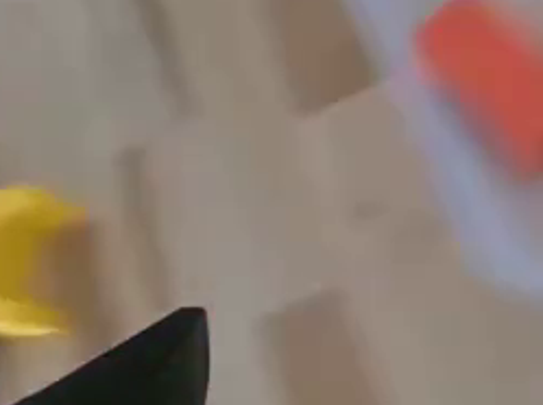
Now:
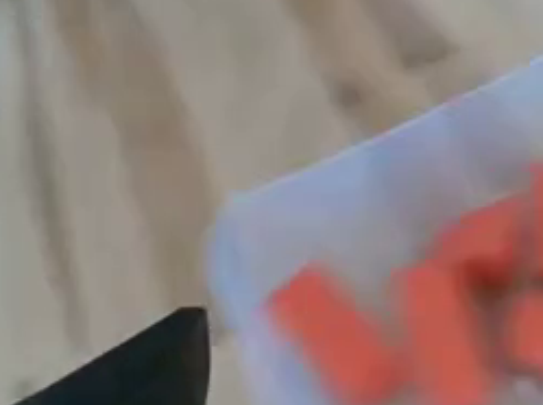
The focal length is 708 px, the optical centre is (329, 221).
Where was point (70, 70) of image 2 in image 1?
out of view
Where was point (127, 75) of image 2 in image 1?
out of view
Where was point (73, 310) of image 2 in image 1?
[170, 73]
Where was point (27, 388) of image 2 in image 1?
[132, 156]
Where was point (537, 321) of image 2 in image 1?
out of view
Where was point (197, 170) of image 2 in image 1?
out of view
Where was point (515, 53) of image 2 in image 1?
out of view
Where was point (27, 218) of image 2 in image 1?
out of view
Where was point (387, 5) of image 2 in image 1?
out of view
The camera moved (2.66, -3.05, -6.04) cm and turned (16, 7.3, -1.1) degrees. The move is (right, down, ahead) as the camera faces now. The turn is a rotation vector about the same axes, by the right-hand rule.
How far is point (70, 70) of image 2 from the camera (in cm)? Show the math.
Match in image 1: out of view, so can't triangulate
Estimated depth ≈ 50.0 cm
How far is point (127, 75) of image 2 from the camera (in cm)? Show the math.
Match in image 1: out of view, so can't triangulate
Estimated depth ≈ 48.4 cm
